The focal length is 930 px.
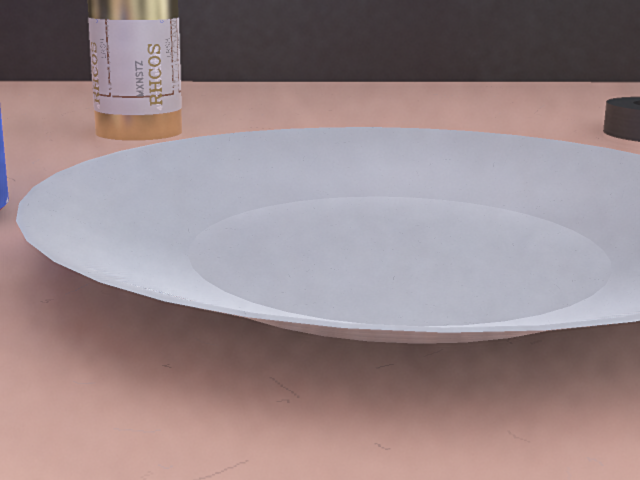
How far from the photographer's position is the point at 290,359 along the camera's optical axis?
0.249m

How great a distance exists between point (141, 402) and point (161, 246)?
10.5cm

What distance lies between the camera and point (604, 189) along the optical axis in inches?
14.94

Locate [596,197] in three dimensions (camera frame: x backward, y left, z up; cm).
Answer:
(-37.6, -11.2, 1.7)

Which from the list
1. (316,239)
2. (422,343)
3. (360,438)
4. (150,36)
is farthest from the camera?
(150,36)

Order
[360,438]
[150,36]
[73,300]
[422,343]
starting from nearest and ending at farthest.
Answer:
[360,438]
[422,343]
[73,300]
[150,36]

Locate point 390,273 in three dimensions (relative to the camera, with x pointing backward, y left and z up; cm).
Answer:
(-30.6, -2.3, -1.1)

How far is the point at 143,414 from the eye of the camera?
219mm

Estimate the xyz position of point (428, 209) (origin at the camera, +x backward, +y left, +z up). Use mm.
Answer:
(-385, -45, 13)

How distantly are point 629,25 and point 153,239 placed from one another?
617 mm

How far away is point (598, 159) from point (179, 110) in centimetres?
26.2

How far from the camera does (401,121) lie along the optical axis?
61.5cm

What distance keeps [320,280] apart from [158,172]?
0.115 meters

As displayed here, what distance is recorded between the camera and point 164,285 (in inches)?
10.67

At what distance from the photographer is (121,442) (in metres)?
0.206

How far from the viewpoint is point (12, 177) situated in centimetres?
44.8

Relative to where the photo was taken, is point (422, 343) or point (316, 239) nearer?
point (422, 343)

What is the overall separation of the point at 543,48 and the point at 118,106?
0.427 meters

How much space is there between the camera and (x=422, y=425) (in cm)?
21.5

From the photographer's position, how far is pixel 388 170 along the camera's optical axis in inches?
16.64

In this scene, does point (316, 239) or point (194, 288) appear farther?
point (316, 239)

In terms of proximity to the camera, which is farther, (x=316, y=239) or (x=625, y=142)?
(x=625, y=142)

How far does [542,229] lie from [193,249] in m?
0.134
